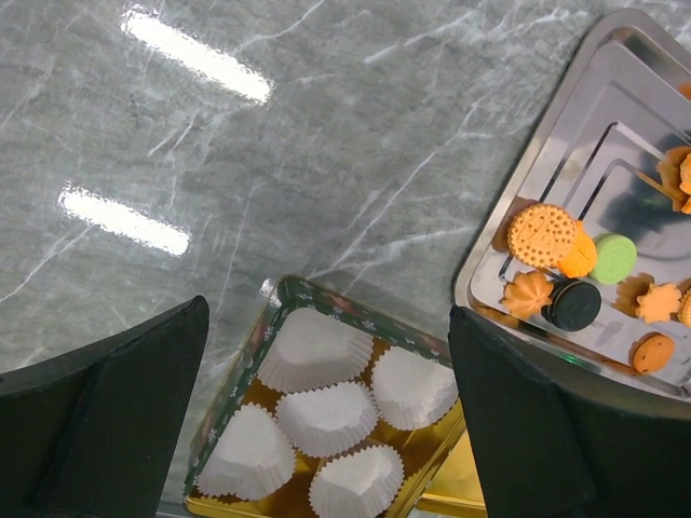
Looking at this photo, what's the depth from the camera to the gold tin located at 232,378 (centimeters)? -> 29.8
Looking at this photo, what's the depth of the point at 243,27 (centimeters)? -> 25.1
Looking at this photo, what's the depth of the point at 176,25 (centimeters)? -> 24.3
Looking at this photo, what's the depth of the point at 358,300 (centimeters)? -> 32.4
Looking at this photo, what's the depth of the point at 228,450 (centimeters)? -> 29.7
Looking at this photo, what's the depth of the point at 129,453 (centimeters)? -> 9.7
